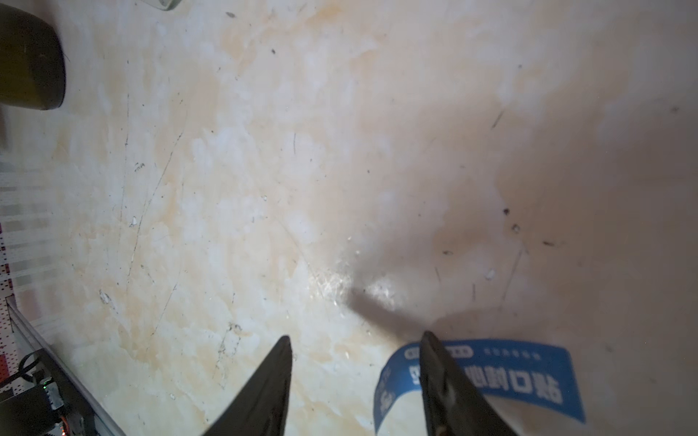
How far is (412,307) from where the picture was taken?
0.331 ft

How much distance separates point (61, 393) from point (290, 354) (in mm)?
485

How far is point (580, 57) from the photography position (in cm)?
6.8

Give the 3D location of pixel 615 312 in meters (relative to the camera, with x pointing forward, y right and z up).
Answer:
(0.072, 0.078, -0.027)

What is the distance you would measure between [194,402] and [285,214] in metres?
0.181

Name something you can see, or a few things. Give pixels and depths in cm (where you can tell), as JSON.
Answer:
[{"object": "dark olive bottle", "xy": [30, 60]}, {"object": "blue label", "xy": [521, 373], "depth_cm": 8.4}]

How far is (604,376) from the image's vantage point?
2.97 inches

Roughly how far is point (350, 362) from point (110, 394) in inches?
13.68

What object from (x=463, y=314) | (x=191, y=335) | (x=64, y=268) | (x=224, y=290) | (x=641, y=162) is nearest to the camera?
(x=641, y=162)

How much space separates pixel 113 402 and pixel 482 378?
405mm

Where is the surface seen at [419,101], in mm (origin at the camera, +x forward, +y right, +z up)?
(89, 25, 38)

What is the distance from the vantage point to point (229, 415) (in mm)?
63

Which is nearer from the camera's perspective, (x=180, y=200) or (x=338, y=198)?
(x=338, y=198)

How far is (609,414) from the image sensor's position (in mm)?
76

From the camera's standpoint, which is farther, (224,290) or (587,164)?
(224,290)

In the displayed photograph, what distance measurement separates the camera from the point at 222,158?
0.465 feet

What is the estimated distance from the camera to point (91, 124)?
21.3cm

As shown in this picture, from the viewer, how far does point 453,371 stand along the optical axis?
7.9cm
